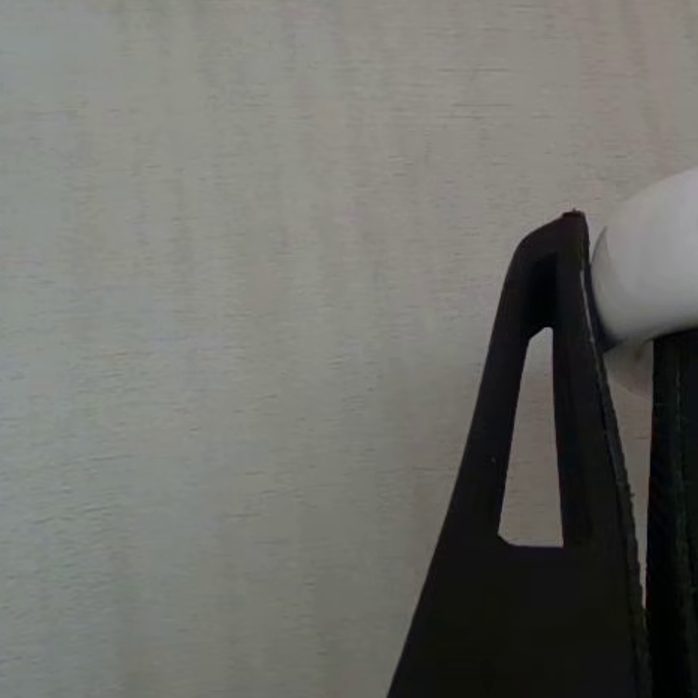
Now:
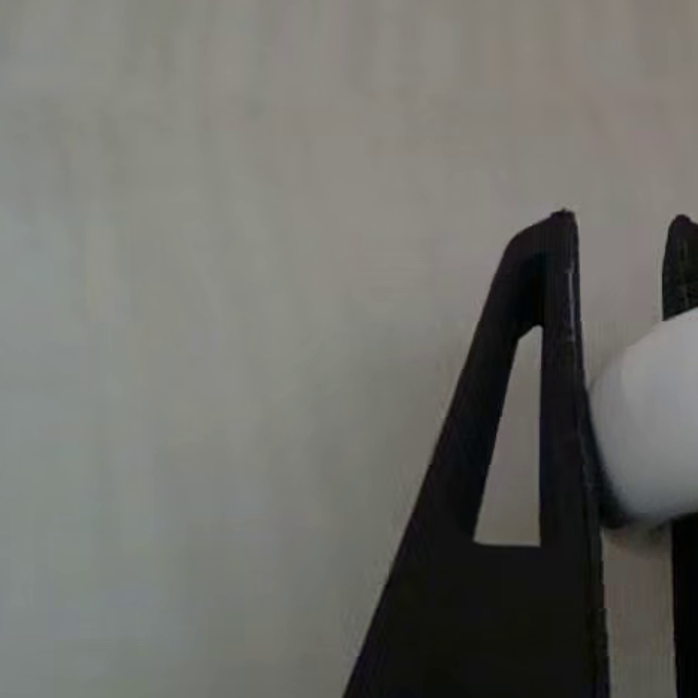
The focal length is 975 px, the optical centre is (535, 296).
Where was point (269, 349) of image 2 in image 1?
[328, 151]
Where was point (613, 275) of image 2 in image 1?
[628, 115]
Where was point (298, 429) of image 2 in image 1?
[350, 219]
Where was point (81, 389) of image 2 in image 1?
[167, 171]
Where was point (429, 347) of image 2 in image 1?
[465, 161]
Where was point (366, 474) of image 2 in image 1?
[407, 260]
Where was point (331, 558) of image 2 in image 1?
[374, 325]
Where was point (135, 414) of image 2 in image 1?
[212, 196]
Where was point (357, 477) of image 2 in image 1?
[399, 262]
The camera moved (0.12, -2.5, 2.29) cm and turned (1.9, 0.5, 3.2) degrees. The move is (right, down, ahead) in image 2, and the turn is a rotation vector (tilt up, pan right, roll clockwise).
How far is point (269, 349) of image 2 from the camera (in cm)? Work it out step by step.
Same point in image 1: (328, 151)
Lens distortion: small
With the camera's turn undone = (328, 151) rotated by (-1.9, -0.5, -3.2) degrees = (313, 196)
Disparity in y = 196 - 349 = -153 px
Pixels from centre = 196 - 296 = -100 px
Depth = (focal length * move down - pixels from centre * move ahead) / disparity = (975 * (-2.5) - (-100) * 2.29) / (-153) = (-2437.5 - (-229)) / (-153) = -2208.5 / (-153) = 14.4 cm
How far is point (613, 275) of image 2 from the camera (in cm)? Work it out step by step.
Same point in image 1: (628, 115)
Lens distortion: small
With the camera's turn undone = (628, 115) rotated by (-1.9, -0.5, -3.2) degrees = (610, 144)
Disparity in y = 144 - 275 = -131 px
Pixels from centre = 144 - 296 = -152 px
Depth = (focal length * move down - pixels from centre * move ahead) / disparity = (975 * (-2.5) - (-152) * 2.29) / (-131) = (-2437.5 - (-348.08)) / (-131) = -2089.42 / (-131) = 15.9 cm
